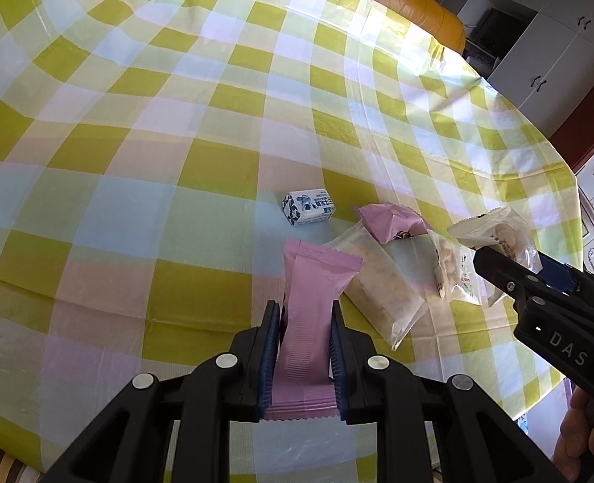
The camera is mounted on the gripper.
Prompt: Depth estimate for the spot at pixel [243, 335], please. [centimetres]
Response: 9.2

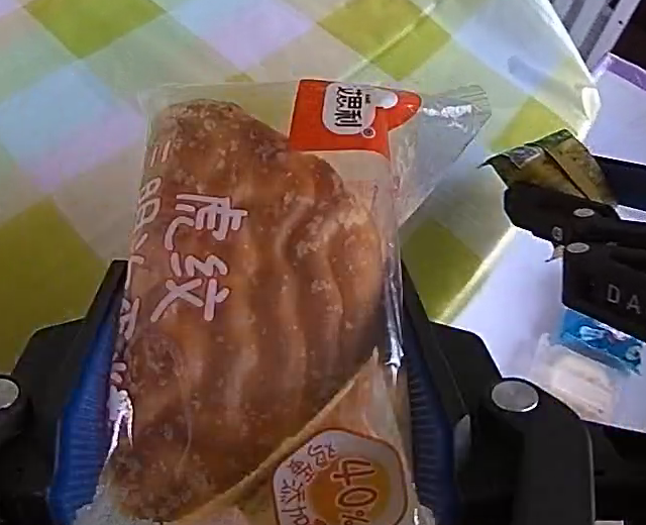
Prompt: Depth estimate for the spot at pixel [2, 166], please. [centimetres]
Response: 23.2

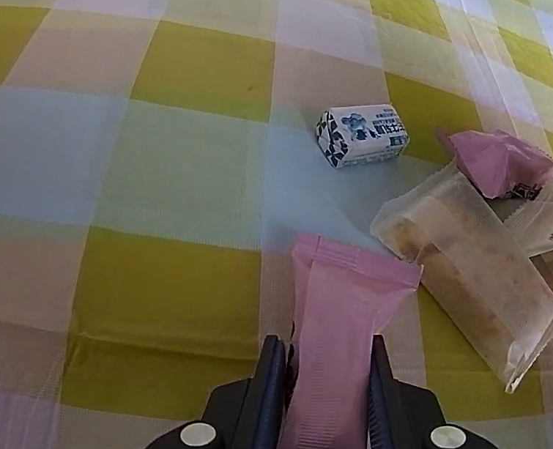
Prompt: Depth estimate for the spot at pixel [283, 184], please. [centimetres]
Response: 16.4

